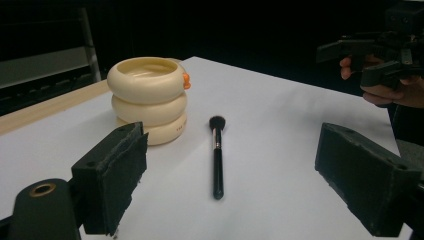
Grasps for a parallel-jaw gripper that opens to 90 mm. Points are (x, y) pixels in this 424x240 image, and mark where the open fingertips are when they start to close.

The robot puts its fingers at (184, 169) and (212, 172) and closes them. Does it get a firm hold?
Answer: No

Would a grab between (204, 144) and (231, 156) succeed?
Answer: Yes

